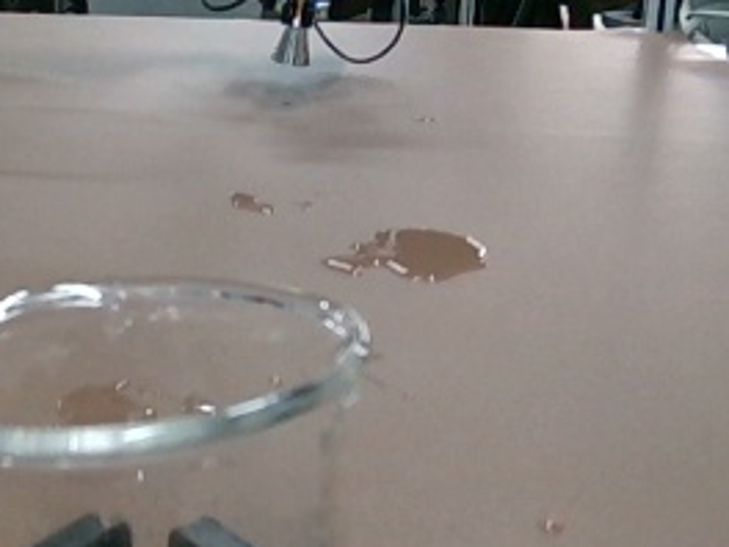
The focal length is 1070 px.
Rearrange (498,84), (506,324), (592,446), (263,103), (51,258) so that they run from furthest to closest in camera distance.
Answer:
(498,84), (263,103), (51,258), (506,324), (592,446)

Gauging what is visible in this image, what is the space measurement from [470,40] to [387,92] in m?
0.464

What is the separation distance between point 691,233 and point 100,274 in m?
0.387

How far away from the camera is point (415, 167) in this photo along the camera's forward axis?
0.858 meters

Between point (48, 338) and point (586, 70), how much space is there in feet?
4.197

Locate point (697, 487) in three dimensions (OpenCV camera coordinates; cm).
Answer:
(12.3, 7.9, 43.2)

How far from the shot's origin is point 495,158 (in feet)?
2.958

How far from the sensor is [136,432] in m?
0.092

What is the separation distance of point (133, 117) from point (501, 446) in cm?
62.6

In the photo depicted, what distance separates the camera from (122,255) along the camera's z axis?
626 millimetres

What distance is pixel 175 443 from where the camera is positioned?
0.092m

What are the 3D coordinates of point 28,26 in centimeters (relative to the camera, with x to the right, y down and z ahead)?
(-51.0, -37.4, 155.1)

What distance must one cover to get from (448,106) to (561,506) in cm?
72.8

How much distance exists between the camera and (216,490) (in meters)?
0.095

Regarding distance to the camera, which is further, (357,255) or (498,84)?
(498,84)

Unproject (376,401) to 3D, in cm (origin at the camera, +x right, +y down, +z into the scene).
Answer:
(0.4, 5.5, 48.0)

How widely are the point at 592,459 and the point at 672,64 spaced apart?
1.059 m

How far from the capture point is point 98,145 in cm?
87.7

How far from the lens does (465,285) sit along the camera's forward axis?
0.619m

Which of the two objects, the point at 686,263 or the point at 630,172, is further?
the point at 630,172

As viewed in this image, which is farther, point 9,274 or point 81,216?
point 81,216

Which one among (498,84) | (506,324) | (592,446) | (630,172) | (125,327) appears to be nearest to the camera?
(125,327)

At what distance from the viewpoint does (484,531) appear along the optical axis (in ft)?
1.293
